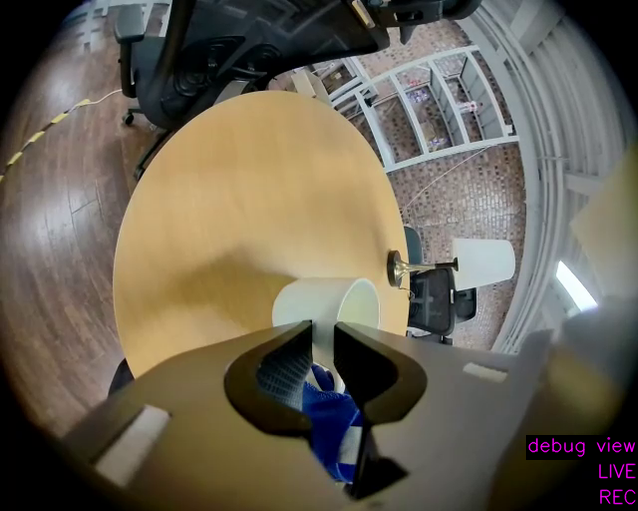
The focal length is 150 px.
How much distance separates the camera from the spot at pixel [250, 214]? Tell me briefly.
About 147 mm from the camera.
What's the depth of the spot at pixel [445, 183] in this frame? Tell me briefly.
Roughly 1561 mm.
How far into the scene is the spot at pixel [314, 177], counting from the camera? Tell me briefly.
Looks like 231 mm.
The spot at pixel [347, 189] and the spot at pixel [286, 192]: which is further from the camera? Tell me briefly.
the spot at pixel [347, 189]
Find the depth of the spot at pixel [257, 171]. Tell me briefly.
Looks like 155 mm.
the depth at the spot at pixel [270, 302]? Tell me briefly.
Roughly 155 mm from the viewpoint.
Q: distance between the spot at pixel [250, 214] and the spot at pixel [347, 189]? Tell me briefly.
Roughly 228 mm in a straight line.
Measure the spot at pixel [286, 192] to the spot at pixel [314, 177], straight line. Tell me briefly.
About 71 mm, straight-line.
